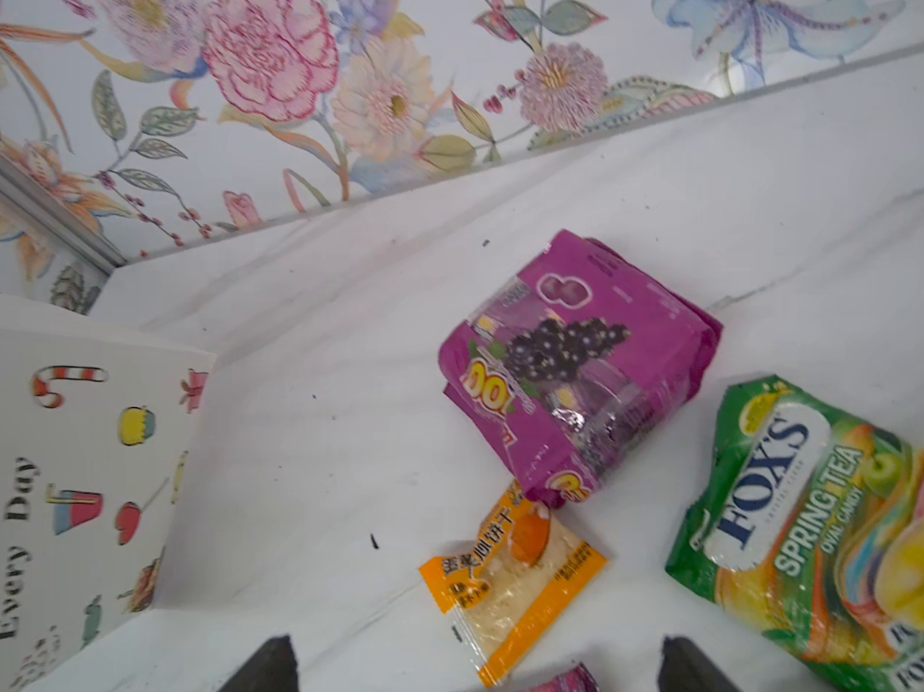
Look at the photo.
Question: Keeping the camera still, which direction would the green packet at (920, 576) have to move to be centred left-to-right in the image? Answer left or right.
Answer: left

Question: Which way, left or right, should the green packet at (920, 576) be dragged across the image to reach the chips bag at (508, 585)?
Answer: left

Question: gripper stays still: does the bright purple packet at (576, 358) need to go right to line up with it? True or false?
Answer: false

Question: To drag the bright purple packet at (576, 358) across to the green packet at (920, 576), does it go up or down in the image?
Answer: down

